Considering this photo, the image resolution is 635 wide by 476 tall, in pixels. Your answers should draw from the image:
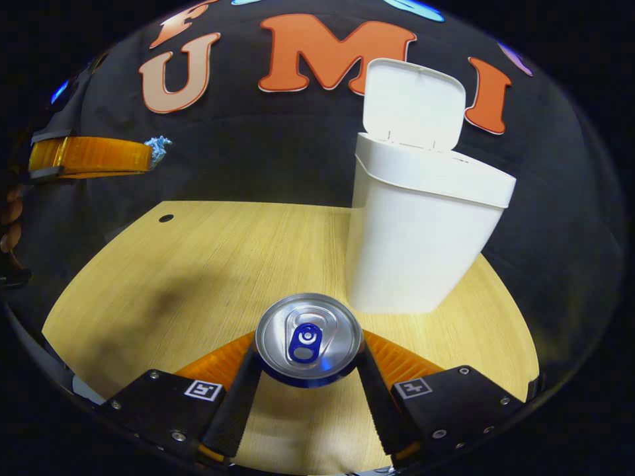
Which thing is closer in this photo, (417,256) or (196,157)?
(417,256)

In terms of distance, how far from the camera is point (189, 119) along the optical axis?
0.377m

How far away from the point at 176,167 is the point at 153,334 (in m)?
0.475

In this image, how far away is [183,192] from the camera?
50.5 cm

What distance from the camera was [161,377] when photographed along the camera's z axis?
0.055m

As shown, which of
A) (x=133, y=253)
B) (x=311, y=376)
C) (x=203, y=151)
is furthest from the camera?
(x=203, y=151)

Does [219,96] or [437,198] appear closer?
[437,198]

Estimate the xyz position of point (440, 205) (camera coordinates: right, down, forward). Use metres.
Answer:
(0.111, -0.033, 0.166)

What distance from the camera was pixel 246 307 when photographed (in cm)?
27.7

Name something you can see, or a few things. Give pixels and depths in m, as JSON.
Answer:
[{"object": "can", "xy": [309, 338], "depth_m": 0.109}]

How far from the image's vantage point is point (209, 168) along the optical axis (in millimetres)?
472

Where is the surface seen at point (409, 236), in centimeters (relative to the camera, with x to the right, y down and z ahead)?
(9.0, -0.2, 19.3)

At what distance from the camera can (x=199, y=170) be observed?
0.471 m

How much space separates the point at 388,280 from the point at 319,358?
0.160 m

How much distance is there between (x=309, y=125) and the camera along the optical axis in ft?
1.345

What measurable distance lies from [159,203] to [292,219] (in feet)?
1.404

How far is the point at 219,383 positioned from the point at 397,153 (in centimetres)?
20.3

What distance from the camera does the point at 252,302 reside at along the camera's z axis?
0.935 ft
